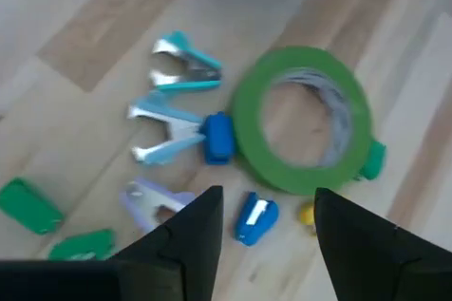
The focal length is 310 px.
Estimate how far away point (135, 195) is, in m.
0.216
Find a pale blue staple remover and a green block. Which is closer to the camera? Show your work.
Pale blue staple remover: at (200, 78), depth ≈ 23.8 cm
Green block: at (22, 202), depth ≈ 18.6 cm
Compare the depths: 18.6 < 23.8
Closer: green block
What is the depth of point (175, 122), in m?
0.224
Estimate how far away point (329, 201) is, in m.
0.092
